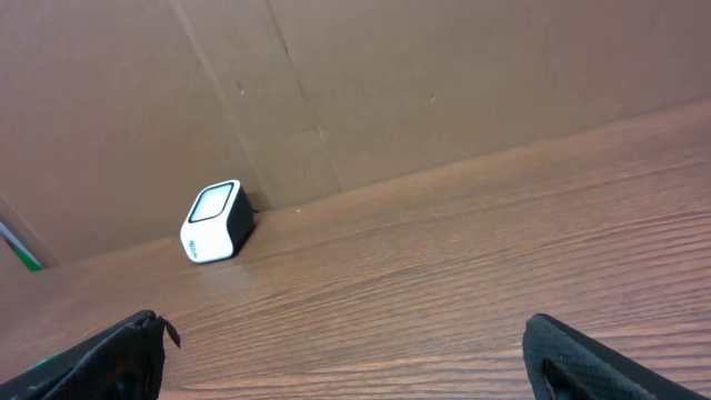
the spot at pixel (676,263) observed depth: 29.6 centimetres.
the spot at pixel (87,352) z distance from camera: 6.9 centimetres.
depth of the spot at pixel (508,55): 52.3 centimetres.
